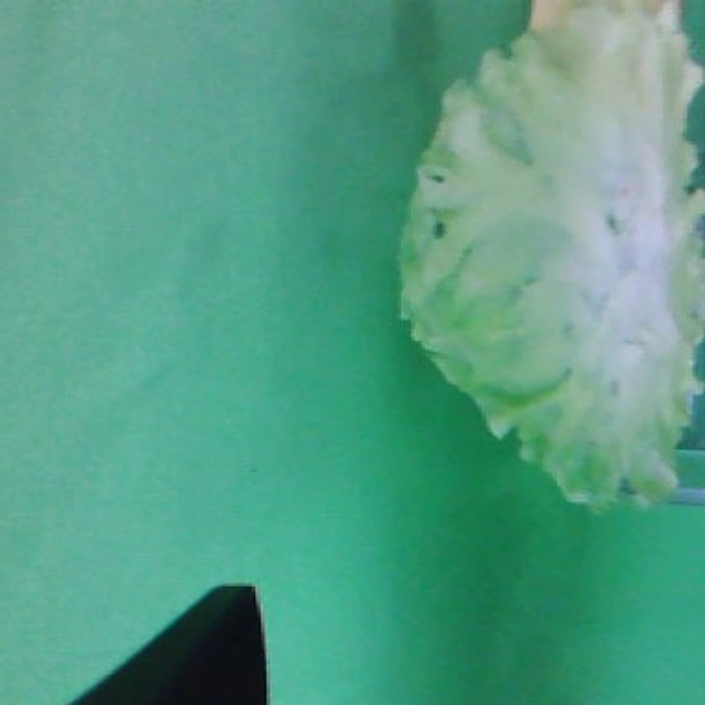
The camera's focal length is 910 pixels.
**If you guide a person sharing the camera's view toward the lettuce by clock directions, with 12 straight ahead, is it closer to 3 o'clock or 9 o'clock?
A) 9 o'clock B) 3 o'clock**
B)

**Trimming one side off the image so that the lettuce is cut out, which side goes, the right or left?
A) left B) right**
B)

